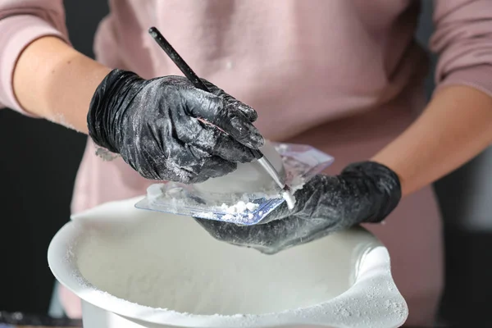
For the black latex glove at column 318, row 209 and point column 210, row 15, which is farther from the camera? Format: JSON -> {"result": "point column 210, row 15"}
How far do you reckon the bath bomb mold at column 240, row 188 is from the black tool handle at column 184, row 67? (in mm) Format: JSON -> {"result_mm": 126}
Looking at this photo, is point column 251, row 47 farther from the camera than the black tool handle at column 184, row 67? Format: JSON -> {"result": true}
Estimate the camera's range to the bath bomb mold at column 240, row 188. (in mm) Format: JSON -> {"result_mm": 727}
